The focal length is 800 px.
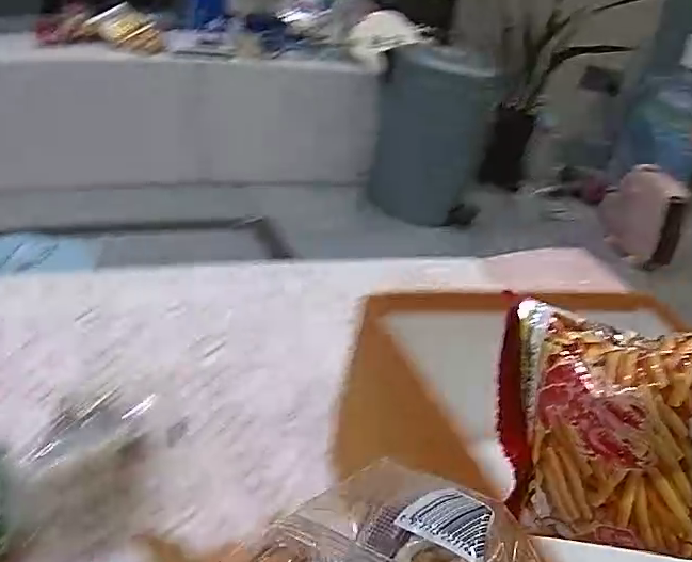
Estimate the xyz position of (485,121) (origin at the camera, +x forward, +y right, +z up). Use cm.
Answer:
(181.0, 31.7, 37.7)

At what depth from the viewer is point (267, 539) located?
40.0 centimetres

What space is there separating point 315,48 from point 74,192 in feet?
2.16

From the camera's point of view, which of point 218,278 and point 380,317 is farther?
point 218,278

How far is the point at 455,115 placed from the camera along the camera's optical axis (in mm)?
1768

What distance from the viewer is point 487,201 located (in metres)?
2.12

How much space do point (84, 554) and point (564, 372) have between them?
0.27m

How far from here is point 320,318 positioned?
0.62 meters

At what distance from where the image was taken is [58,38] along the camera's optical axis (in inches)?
67.07

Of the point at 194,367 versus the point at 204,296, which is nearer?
the point at 194,367

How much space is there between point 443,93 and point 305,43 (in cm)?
38.0

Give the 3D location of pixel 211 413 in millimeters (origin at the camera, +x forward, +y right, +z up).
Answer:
(499, -86, -83)

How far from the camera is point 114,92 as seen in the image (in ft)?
5.46

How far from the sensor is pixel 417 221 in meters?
1.90

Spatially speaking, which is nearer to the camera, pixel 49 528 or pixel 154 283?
pixel 49 528

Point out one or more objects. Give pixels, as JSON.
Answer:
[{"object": "box", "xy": [416, 369]}, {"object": "clear wrapped pastry packet", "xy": [416, 556]}]

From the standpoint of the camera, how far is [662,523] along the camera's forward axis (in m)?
0.18

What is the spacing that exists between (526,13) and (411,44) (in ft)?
1.73
